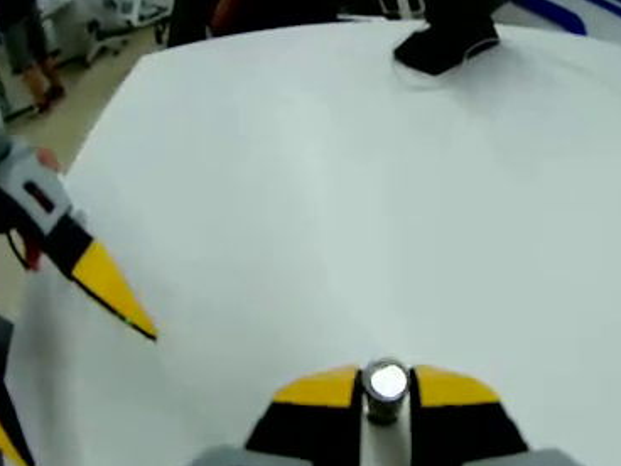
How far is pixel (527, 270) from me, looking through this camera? 7.6 inches.
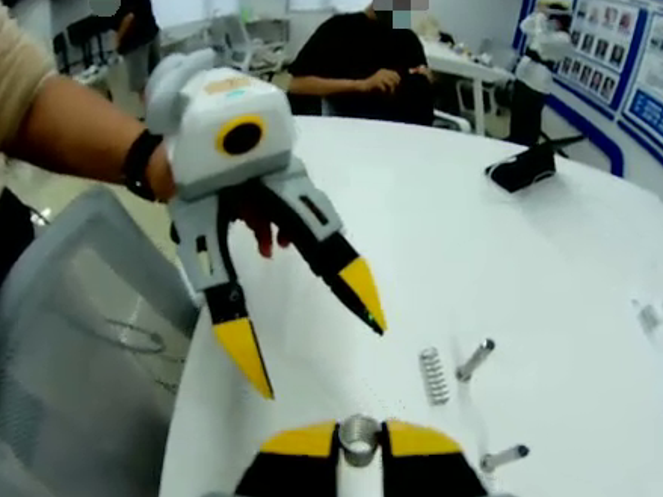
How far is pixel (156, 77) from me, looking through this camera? 5.5 inches.
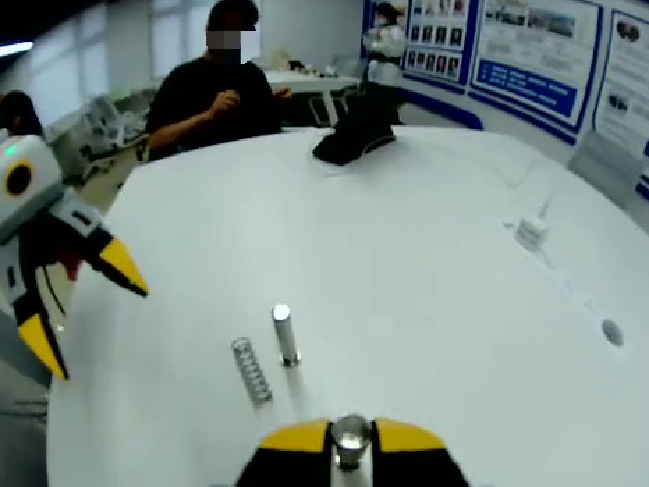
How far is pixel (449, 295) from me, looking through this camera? 10.2 inches.
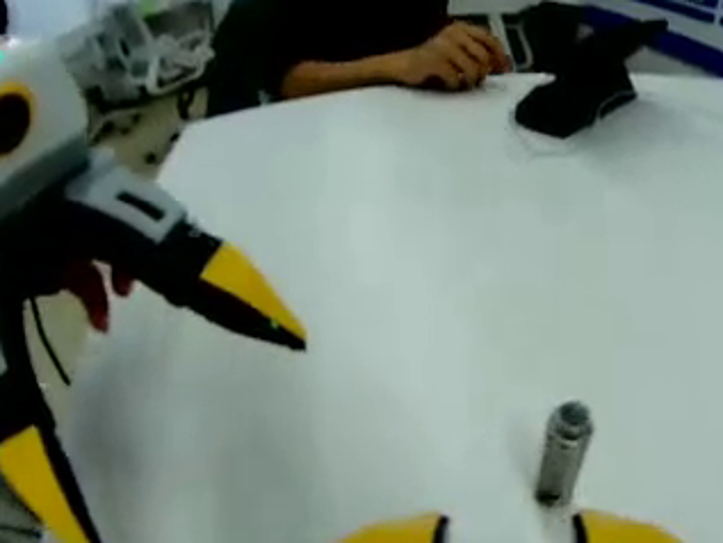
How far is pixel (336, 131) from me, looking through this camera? 20.1 inches.
